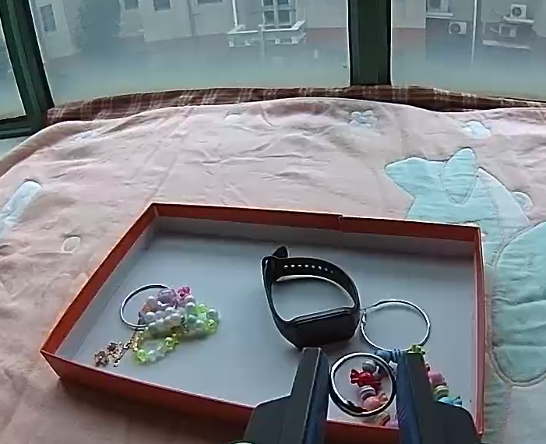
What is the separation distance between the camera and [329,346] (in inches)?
12.65

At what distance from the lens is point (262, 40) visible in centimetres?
68.2

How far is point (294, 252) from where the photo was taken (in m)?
0.41

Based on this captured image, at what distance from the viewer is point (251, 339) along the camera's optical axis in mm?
337

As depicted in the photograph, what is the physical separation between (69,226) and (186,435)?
1.015ft

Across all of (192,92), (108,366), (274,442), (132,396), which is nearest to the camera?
(274,442)

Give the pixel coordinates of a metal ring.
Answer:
(361,387)

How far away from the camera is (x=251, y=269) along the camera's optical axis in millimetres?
399

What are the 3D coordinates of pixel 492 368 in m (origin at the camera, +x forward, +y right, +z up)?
(0.282, 0.142, -0.097)

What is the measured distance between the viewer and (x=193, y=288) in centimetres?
39.0

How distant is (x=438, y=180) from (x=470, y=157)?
0.214 feet

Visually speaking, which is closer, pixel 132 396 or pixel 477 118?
pixel 132 396

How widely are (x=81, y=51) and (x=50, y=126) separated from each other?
150 millimetres

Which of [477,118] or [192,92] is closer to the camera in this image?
[477,118]

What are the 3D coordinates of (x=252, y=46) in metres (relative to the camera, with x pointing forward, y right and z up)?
(0.691, -0.037, 0.263)

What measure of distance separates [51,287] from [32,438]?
16.2 cm

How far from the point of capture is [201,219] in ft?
1.45

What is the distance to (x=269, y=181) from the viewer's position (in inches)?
20.36
